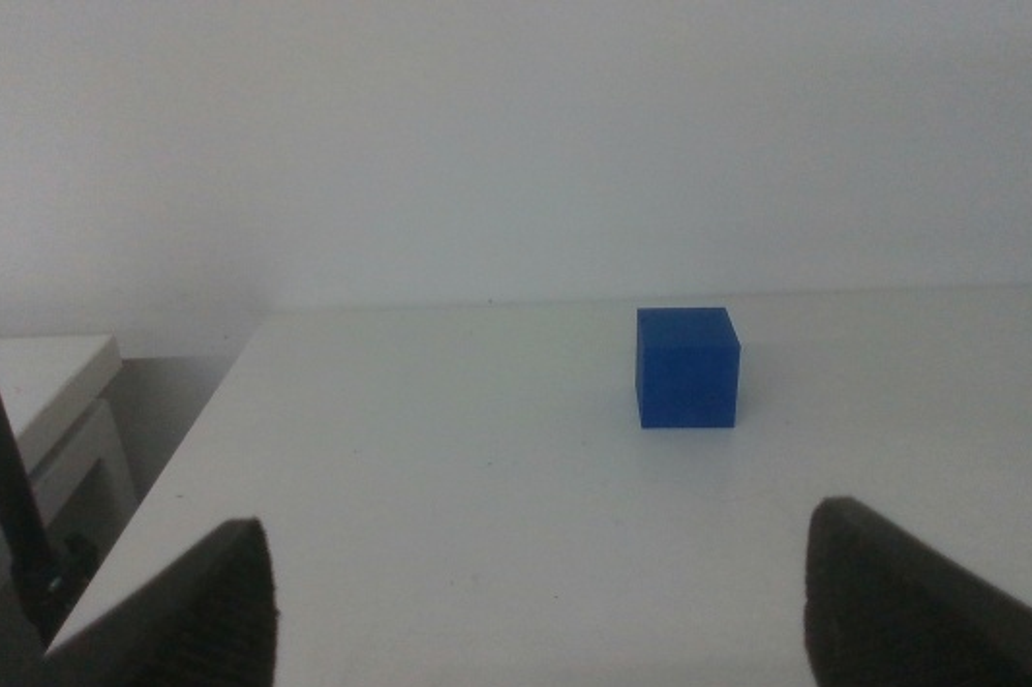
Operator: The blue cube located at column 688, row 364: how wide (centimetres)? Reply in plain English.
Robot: Edge to edge, the blue cube located at column 688, row 364 spans 5.3 cm.
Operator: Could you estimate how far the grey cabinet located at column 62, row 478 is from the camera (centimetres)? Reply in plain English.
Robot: In this image, the depth of the grey cabinet located at column 62, row 478 is roughly 58.1 cm.
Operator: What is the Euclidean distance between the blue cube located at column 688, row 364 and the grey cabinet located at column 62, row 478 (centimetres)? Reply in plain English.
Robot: The grey cabinet located at column 62, row 478 lies at a distance from the blue cube located at column 688, row 364 of about 41.6 cm.
